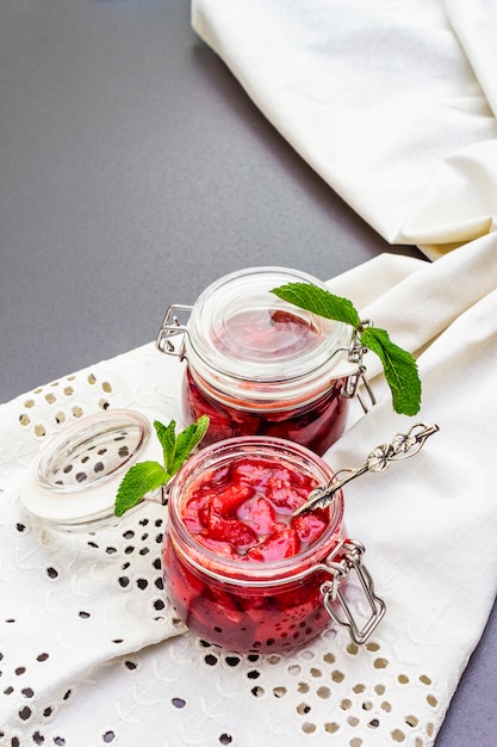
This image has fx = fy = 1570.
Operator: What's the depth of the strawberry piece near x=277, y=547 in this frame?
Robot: 29.3 in
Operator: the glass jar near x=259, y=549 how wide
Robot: 3.8 in
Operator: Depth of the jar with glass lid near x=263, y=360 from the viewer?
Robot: 31.9 in
